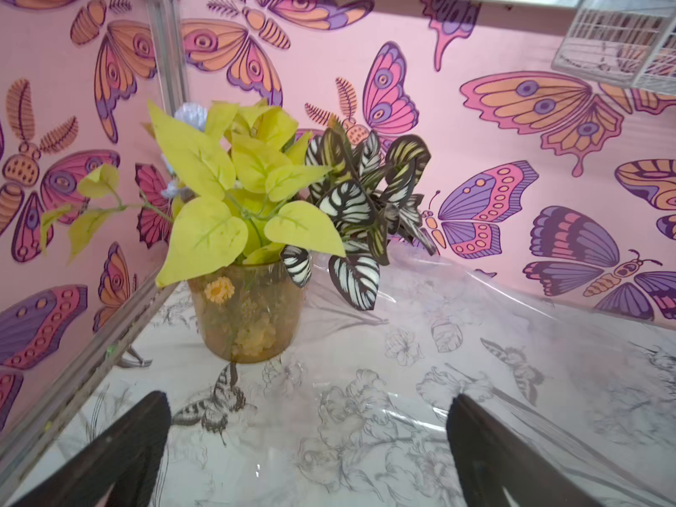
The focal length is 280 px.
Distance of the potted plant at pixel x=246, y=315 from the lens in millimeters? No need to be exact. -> 318 mm
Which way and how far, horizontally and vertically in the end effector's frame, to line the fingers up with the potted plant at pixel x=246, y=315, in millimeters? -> 72 mm to the left; 119 mm down
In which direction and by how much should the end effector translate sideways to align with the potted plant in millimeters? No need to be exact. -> 72 mm to the left
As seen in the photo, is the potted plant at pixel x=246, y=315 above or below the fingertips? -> above
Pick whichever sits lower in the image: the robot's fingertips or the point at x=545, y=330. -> the robot's fingertips
